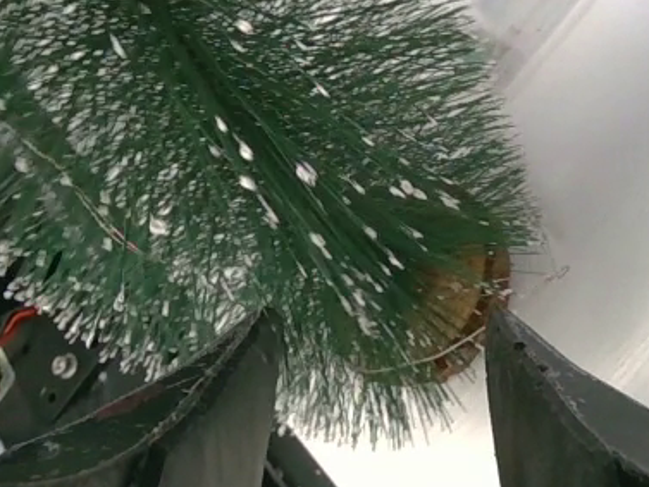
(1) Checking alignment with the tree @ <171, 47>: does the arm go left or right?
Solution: Confirmed: left.
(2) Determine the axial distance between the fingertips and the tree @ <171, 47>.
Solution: 2 in more.
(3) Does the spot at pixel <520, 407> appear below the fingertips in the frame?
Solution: Yes.
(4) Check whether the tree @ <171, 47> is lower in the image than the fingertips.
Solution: No.
